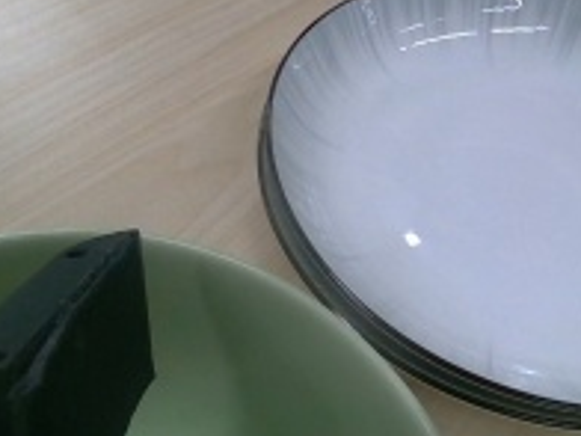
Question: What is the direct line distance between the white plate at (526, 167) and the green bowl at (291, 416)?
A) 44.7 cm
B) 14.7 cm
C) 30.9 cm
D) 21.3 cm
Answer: B) 14.7 cm

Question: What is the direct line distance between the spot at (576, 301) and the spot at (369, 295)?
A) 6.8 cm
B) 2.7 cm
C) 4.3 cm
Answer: A) 6.8 cm

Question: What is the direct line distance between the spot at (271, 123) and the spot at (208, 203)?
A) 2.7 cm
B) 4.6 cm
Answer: B) 4.6 cm

